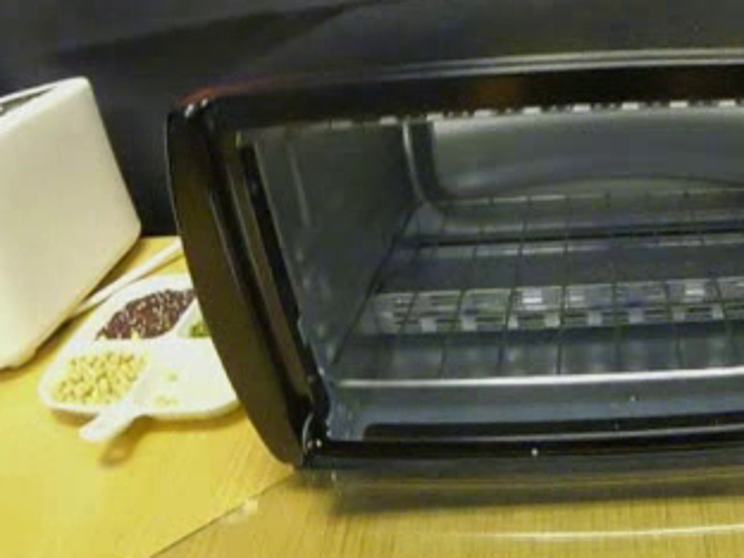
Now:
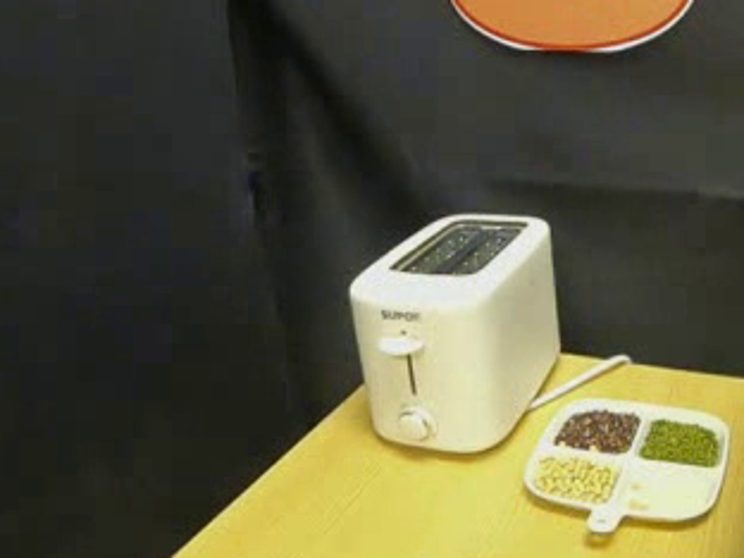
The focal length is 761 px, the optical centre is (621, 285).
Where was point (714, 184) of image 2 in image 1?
[284, 4]
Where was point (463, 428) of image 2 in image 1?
out of view
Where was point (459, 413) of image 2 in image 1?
out of view
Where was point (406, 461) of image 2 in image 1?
out of view
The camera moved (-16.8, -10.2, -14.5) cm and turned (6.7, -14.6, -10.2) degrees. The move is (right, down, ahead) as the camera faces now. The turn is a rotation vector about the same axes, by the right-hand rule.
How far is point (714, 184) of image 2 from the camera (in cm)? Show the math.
In image 1: (284, 4)
Lens distortion: too large to triangulate
Depth by eye ≈ 72.6 cm
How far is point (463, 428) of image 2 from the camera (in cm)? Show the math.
In image 1: out of view, so can't triangulate
Depth by eye ≈ 56.4 cm
